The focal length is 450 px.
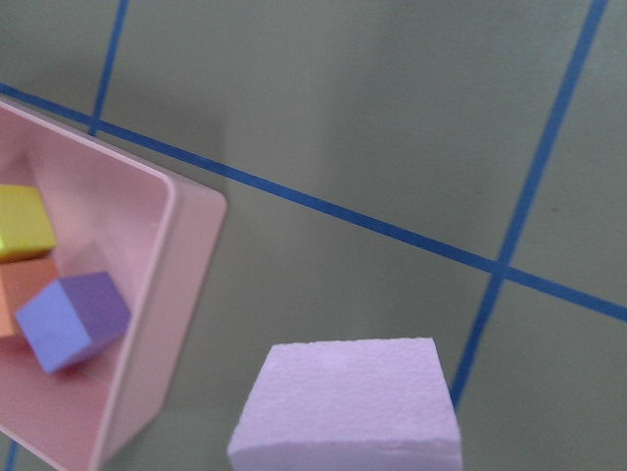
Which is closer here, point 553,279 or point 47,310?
point 553,279

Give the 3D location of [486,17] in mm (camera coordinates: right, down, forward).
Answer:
(132, -165, 345)

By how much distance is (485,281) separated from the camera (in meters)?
0.352

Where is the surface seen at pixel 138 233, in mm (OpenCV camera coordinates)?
(-171, -1, 440)

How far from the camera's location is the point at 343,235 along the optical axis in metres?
0.382

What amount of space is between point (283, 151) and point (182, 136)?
0.336 ft

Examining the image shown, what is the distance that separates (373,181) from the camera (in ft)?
1.227

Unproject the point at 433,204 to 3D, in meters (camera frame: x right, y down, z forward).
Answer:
(0.096, -0.023, 0.361)

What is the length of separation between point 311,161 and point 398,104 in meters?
0.085

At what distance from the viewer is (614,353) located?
1.080 feet

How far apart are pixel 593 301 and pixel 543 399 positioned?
0.083 meters

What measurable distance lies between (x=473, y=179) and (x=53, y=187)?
1.351 feet

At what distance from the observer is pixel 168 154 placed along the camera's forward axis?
0.429 meters

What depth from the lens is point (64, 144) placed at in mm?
461

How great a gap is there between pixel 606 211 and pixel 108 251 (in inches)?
17.23

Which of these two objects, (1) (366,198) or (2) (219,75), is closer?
(1) (366,198)

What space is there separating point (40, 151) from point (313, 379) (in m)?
0.468

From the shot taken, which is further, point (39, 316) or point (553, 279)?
point (39, 316)

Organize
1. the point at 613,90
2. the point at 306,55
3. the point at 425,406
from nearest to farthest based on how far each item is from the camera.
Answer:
the point at 425,406 < the point at 613,90 < the point at 306,55

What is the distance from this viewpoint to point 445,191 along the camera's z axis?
1.176 ft

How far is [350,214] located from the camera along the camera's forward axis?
0.380m

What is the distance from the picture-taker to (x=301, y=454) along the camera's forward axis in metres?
0.098

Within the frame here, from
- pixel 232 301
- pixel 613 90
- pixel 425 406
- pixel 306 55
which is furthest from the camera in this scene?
pixel 232 301
